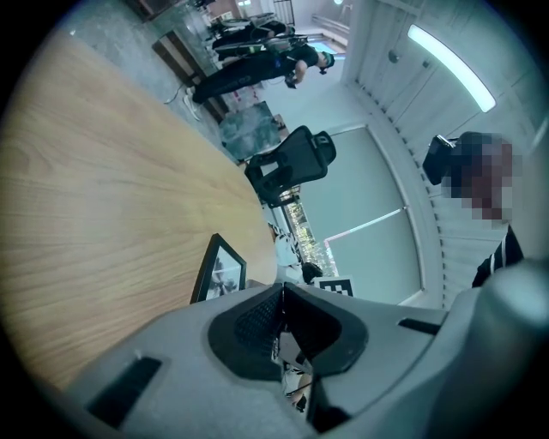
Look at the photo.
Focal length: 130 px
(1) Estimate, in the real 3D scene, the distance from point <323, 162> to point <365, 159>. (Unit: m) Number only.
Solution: 1.519
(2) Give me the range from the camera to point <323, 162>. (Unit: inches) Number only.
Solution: 36.3
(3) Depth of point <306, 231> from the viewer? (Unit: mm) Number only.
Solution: 2023
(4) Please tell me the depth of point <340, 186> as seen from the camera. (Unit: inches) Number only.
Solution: 74.1
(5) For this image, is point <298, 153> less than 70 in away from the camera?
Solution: Yes
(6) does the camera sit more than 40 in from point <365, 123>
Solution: Yes
